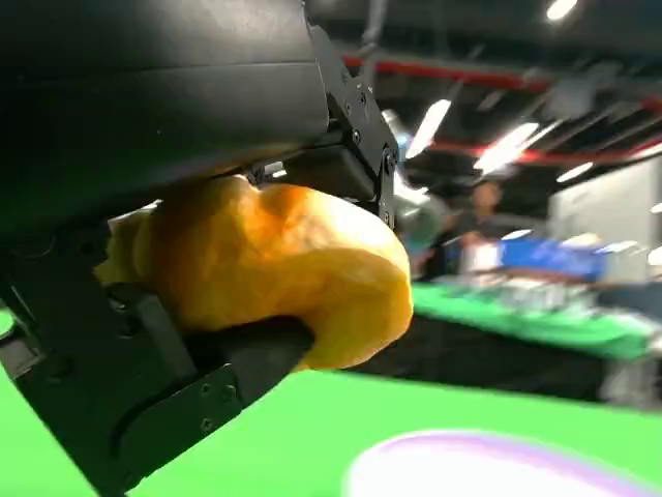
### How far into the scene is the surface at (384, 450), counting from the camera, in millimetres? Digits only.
284

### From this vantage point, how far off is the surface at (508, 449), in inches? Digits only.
11.7

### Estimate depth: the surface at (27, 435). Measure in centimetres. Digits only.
26.4

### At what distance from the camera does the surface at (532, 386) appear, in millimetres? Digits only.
831

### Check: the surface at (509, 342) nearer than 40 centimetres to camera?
No.

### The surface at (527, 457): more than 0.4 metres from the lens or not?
No.

